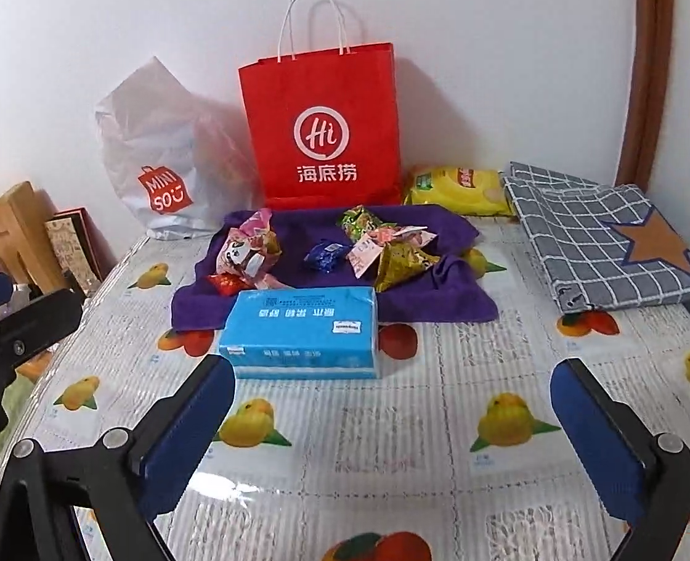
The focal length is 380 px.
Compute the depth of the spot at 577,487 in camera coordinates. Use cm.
roughly 23.8 cm
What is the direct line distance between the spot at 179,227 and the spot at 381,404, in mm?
roughly 485 mm
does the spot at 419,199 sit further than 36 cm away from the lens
yes
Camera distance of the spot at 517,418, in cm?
roughly 30.9 cm
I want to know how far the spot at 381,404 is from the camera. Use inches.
roughly 13.8 in
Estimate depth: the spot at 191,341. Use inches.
roughly 17.7 in
